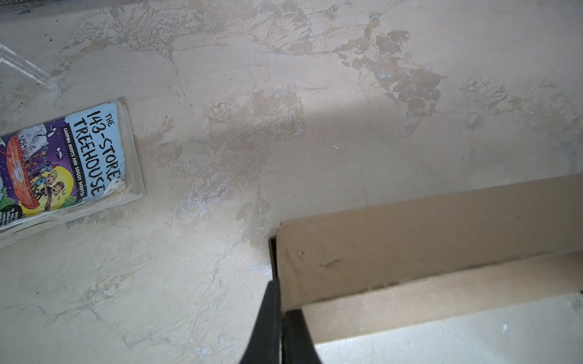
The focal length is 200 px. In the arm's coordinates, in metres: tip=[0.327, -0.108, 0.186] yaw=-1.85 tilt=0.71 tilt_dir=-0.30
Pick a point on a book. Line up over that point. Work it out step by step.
Book: at (69, 164)
Where the gripper would land: (274, 253)
Gap right in the image ≈ -0.252 m
Gap up in the image ≈ 0.099 m
Image right, in the arm's axes = (cos(yaw), sin(yaw)) = (cos(-1.85), sin(-1.85)) = (-0.276, -0.961)
Image up, in the arm's axes = (-sin(yaw), cos(yaw)) = (0.961, -0.276)
Move = gap right · image right + gap up · image up = -0.252 · (-0.276, -0.961) + 0.099 · (0.961, -0.276) = (0.165, 0.215) m
New position = tip + move = (0.327, -0.108) + (0.165, 0.215) = (0.492, 0.107) m
Length of the move = √(0.165² + 0.215²) = 0.271 m
Already lined up (within 0.02 m)? 0.271 ≥ 0.02, so no
